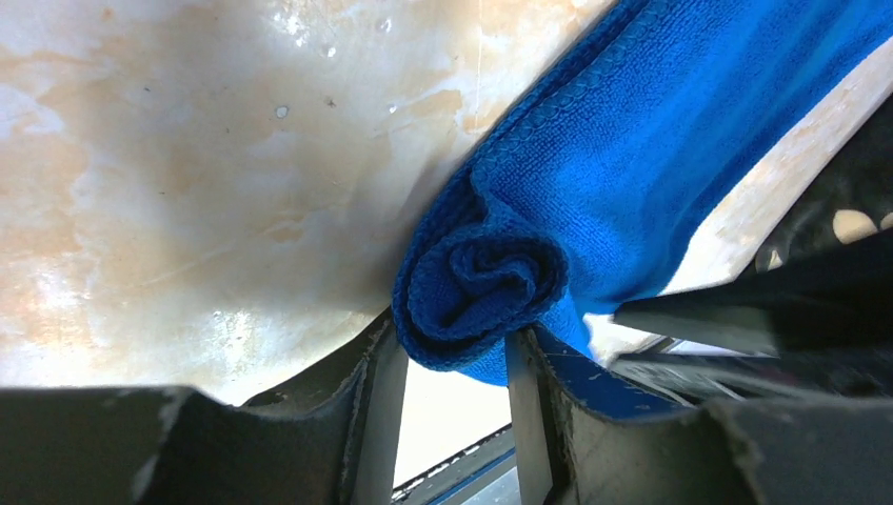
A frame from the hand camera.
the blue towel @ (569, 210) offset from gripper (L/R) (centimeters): 3.7 right
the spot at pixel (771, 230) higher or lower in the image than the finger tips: higher
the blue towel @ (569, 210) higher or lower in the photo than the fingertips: higher
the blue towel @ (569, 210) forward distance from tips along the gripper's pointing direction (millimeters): 23
